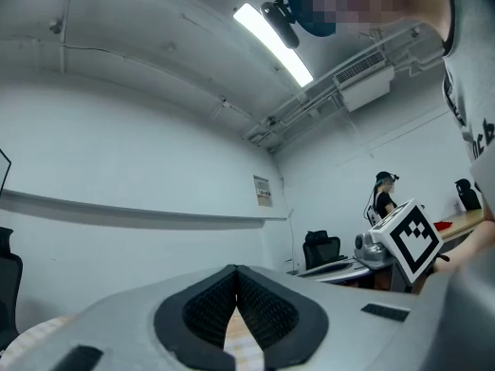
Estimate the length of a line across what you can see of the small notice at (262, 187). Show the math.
Actual span ≈ 50.6 cm
Edges: (261, 177), (265, 206)
Apparent span = √((265 − 261)² + (206 − 177)²) = 29 px
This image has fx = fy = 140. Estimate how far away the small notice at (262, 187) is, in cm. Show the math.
Distance from the camera = focal length × actual span / apparent span = 140 × 50.6 / 29 = 244.3 cm
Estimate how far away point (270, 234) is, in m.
2.187
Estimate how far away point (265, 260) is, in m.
2.016
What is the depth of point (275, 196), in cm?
251.2
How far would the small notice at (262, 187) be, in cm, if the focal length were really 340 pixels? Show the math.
Distance from the camera = focal length × actual span / apparent span = 340 × 50.6 / 29 = 593.2 cm
